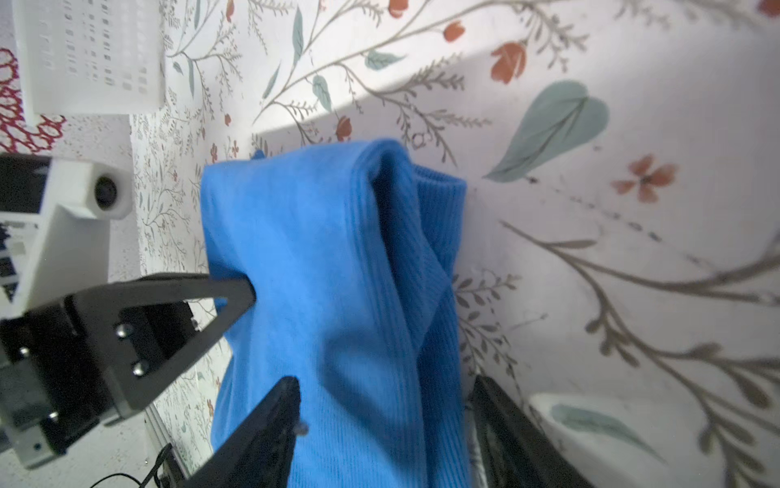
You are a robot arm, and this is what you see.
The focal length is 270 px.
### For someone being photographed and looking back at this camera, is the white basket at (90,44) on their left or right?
Right.

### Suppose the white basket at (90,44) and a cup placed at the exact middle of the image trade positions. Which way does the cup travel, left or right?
Left.

